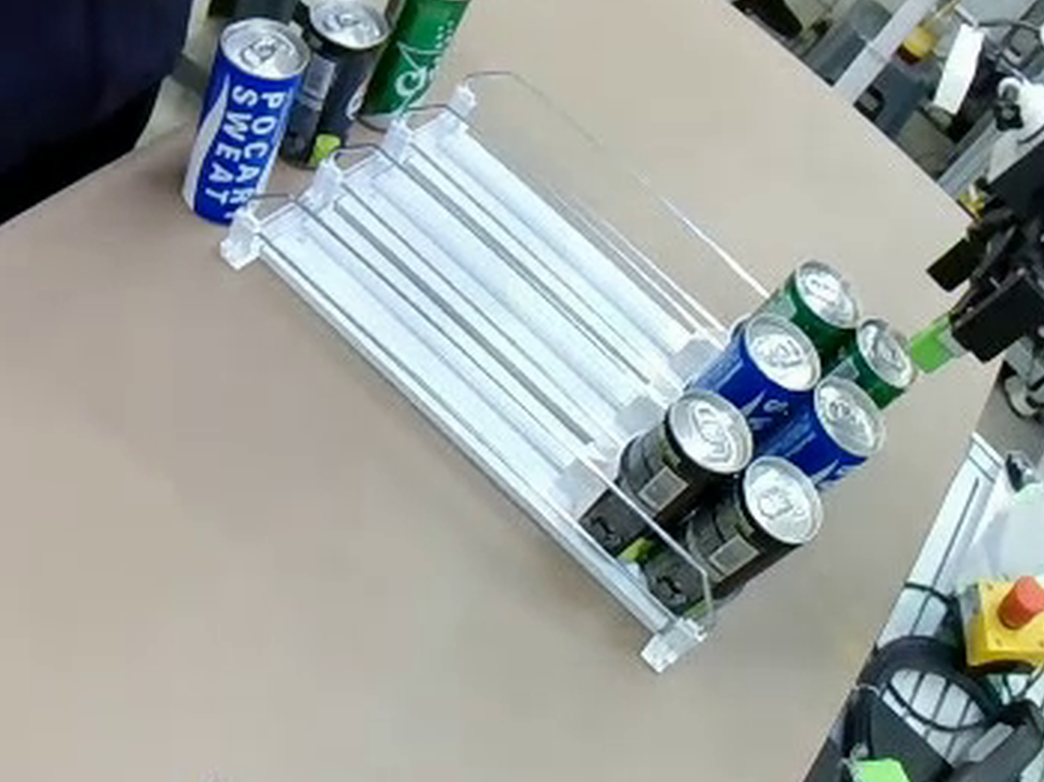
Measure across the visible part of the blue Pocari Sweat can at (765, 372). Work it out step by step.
True span ≈ 5.9 cm
Edges: (728, 342), (807, 406)
Span in the image = √((807 − 728)² + (406 − 342)²) = 102 px
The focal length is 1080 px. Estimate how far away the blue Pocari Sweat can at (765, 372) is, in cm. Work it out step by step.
Depth = focal length × true span ÷ span in the image = 1080 × 5.9 ÷ 102 = 62.5 cm
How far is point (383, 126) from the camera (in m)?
0.762
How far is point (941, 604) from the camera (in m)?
0.967
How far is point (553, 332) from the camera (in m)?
0.723
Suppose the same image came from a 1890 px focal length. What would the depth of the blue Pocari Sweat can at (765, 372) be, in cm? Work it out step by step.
Depth = focal length × true span ÷ span in the image = 1890 × 5.9 ÷ 102 = 109.3 cm
